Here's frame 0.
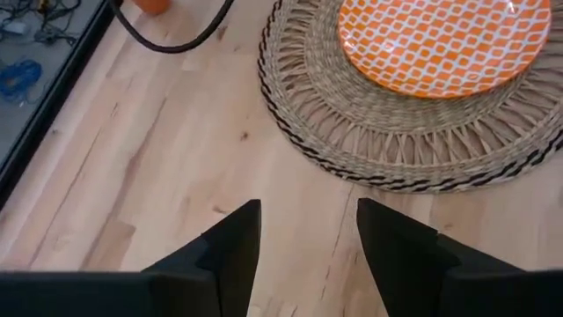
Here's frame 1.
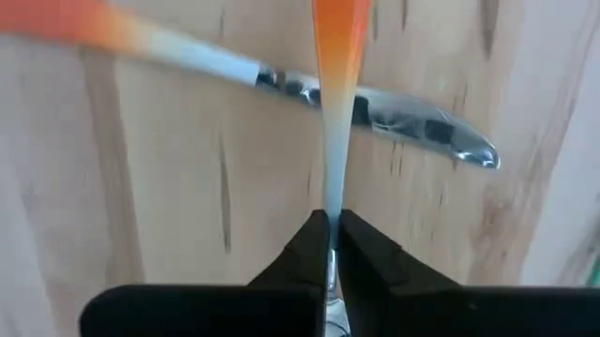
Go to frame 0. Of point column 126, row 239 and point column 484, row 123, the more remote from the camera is point column 126, row 239.
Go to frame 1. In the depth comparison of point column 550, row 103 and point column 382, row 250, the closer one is point column 382, row 250.
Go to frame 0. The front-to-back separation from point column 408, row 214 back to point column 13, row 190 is 13 cm.
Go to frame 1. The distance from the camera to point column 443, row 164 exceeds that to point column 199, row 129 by 3 cm.
